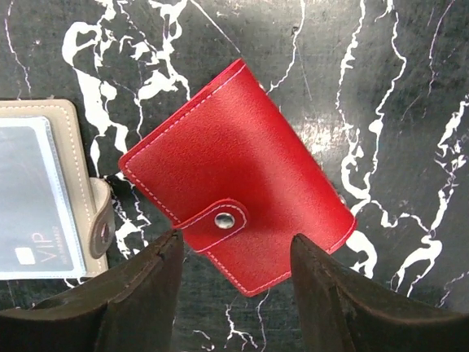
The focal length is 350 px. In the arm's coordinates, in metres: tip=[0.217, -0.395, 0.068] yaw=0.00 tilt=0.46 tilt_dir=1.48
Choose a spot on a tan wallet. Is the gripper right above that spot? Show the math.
Tan wallet: at (7, 204)
Where the gripper would land: (233, 216)
Error right in the picture ≈ -0.119 m
Error up in the picture ≈ -0.001 m
Picture right, in the arm's axes = (cos(yaw), sin(yaw)) = (cos(0.00), sin(0.00)) = (1.000, 0.000)
Picture up, in the arm's axes = (-sin(yaw), cos(yaw)) = (0.000, 1.000)
Move = error right × picture right + error up × picture up = -0.119 × (1.000, 0.000) + (-0.001) × (0.000, 1.000) = (-0.119, -0.001) m
Target = tip + move = (0.217, -0.395) + (-0.119, -0.001) = (0.098, -0.396) m
Length of the move = √((-0.119)² + (-0.001)²) = 0.119 m
Lined up (within 0.02 m)? 0.119 ≥ 0.02, so no
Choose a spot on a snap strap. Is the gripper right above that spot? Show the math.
Snap strap: at (219, 222)
Where the gripper would land: (233, 216)
Error right in the picture ≈ -0.007 m
Error up in the picture ≈ -0.004 m
Picture right, in the arm's axes = (cos(yaw), sin(yaw)) = (cos(0.00), sin(0.00)) = (1.000, 0.000)
Picture up, in the arm's axes = (-sin(yaw), cos(yaw)) = (0.000, 1.000)
Move = error right × picture right + error up × picture up = -0.007 × (1.000, 0.000) + (-0.004) × (0.000, 1.000) = (-0.007, -0.004) m
Target = tip + move = (0.217, -0.395) + (-0.007, -0.004) = (0.210, -0.399) m
Length of the move = √((-0.007)² + (-0.004)²) = 0.008 m
Lined up (within 0.02 m)? 0.008 < 0.02, so yes
